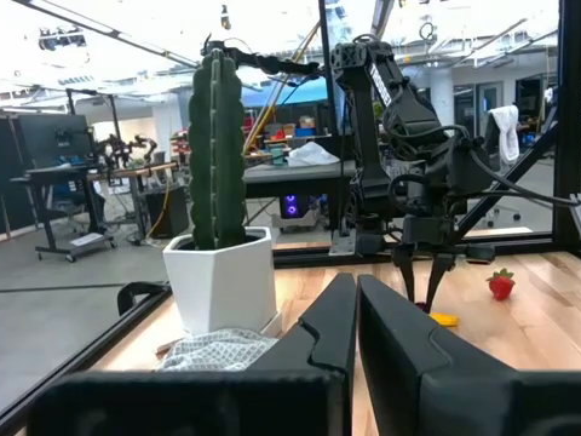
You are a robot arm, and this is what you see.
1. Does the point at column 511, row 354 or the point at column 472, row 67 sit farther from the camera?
The point at column 472, row 67, I'd say.
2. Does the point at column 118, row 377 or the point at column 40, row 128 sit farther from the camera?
The point at column 40, row 128, I'd say.
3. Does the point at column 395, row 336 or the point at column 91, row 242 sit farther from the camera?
The point at column 91, row 242, I'd say.
